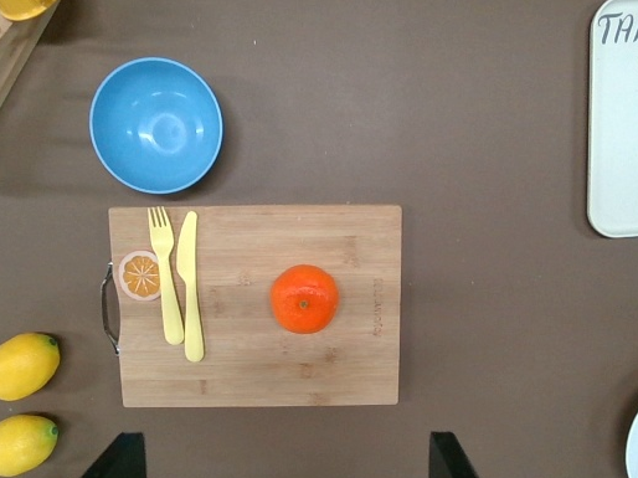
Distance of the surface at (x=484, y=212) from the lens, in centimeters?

~55.8 cm.

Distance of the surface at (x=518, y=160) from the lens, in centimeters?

~55.2 cm.

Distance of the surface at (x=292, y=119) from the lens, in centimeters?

~54.4 cm.

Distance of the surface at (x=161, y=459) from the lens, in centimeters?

~58.3 cm.

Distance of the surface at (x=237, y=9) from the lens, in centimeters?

~53.1 cm.

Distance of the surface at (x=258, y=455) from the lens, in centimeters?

~58.4 cm.

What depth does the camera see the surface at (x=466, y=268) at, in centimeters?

~56.4 cm.

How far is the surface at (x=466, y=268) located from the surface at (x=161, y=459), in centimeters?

~44.0 cm.

